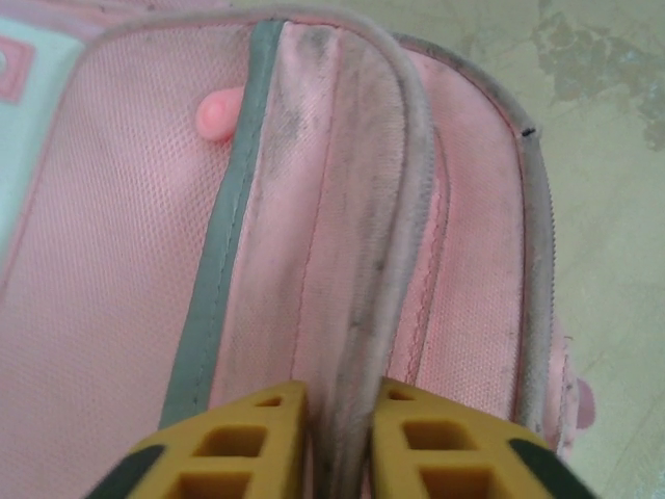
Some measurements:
<question>30 cm: is pixel (152,353) farther than that from the camera?</question>
<answer>Nope</answer>
<question>Can you tell how far pixel (628,413) is from the camera? Roughly is fine. Reply in plain English.</question>
<answer>That's 26 cm.</answer>
<question>How do pixel (425,420) and pixel (63,290) compare, which is closer to the camera? Reply in plain English.</question>
<answer>Pixel (425,420) is closer to the camera.</answer>
